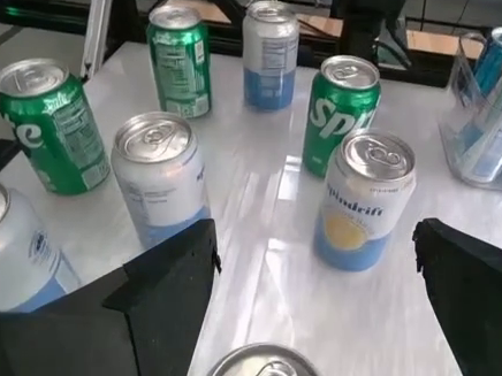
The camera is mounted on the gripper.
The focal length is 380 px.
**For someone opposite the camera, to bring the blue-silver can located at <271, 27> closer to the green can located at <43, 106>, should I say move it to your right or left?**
right

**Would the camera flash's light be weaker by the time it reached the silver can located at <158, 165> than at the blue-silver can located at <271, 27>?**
no

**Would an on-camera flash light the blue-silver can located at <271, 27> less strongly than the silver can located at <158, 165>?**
yes

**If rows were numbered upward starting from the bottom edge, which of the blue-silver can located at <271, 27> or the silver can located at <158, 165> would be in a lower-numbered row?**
the silver can

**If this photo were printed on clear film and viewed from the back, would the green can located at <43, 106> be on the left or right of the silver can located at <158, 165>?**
right

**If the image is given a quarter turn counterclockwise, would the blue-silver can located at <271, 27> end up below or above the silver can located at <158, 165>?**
above

